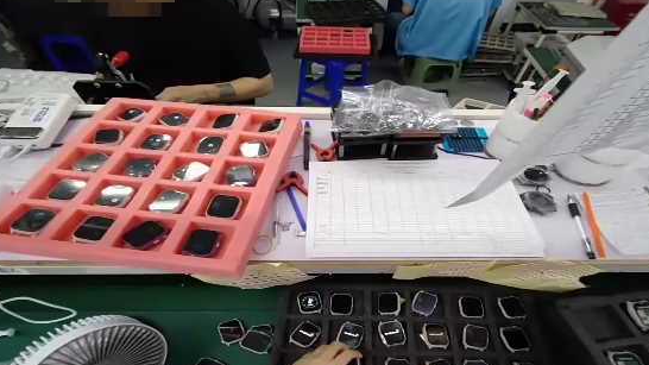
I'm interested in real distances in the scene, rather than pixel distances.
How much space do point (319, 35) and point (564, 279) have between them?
6.805 feet

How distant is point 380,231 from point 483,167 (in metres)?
0.232

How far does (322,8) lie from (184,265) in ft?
7.980

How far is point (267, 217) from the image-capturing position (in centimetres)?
50.1

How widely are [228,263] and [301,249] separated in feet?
0.303

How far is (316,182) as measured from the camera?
21.84 inches

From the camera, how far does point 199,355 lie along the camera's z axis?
1.910 feet

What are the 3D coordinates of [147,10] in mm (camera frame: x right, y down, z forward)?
(-389, -495, 944)

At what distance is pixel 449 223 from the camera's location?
0.492 metres

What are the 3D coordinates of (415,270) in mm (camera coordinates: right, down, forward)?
(118, 151, 469)

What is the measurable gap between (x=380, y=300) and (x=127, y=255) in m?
0.402

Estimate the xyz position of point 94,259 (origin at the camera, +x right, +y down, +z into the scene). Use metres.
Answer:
(-0.266, 0.119, 0.438)

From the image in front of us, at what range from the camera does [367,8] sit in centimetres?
235.6

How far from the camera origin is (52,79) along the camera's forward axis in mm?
1432

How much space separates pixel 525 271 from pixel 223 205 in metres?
0.413

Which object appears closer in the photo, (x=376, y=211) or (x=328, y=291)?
(x=376, y=211)

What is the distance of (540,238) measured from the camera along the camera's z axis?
18.54 inches

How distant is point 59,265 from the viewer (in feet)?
1.520

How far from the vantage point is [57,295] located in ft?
2.294
